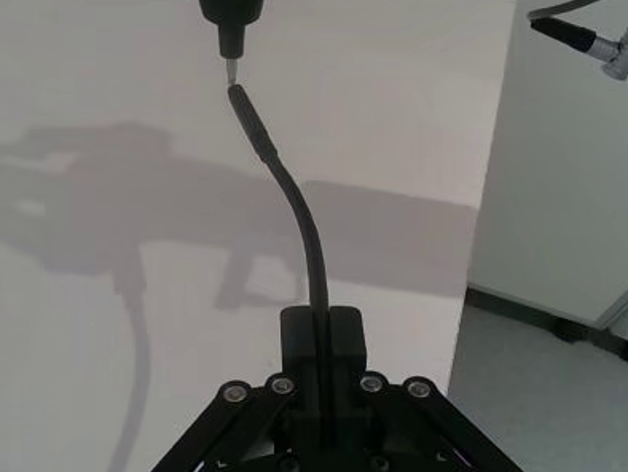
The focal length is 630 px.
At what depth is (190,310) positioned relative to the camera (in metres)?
0.27

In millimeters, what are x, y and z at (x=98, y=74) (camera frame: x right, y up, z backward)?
(-123, 92, -356)

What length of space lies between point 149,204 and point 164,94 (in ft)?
0.27

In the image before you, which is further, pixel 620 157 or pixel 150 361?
pixel 620 157

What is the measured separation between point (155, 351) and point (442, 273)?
14.3 centimetres

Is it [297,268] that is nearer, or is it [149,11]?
[297,268]

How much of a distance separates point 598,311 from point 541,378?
166 millimetres

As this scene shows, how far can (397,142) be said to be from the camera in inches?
14.41

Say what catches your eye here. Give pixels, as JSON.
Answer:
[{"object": "cable", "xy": [292, 201]}]

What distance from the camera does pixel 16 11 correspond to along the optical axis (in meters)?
0.38

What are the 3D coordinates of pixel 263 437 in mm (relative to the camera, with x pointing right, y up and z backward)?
(-11, -45, -138)

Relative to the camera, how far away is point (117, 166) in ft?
1.03

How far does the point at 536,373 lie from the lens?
119.3cm

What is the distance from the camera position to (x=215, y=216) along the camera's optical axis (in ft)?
1.01

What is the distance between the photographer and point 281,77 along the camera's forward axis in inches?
15.15

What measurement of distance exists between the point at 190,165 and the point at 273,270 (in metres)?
0.08

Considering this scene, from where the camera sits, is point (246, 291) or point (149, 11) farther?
point (149, 11)

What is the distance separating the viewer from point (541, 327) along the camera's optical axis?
1.26 m
